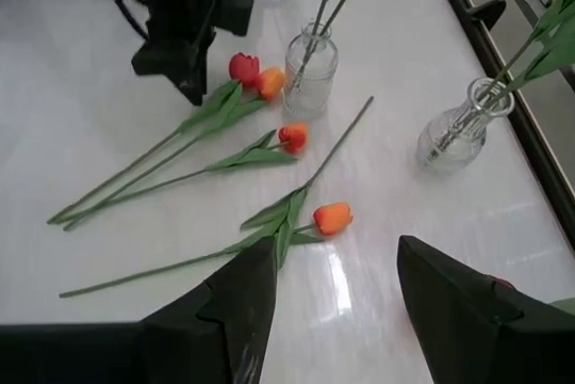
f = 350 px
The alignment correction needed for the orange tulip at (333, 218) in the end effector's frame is 2.1 cm to the right and 10.8 cm down.
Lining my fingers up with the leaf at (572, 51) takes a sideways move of 17.7 cm to the right.
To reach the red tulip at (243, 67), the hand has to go left.
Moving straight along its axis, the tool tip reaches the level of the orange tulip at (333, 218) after 26.4 cm.
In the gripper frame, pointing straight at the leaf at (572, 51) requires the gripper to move up.
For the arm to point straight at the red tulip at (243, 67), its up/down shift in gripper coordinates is 5.2 cm up.
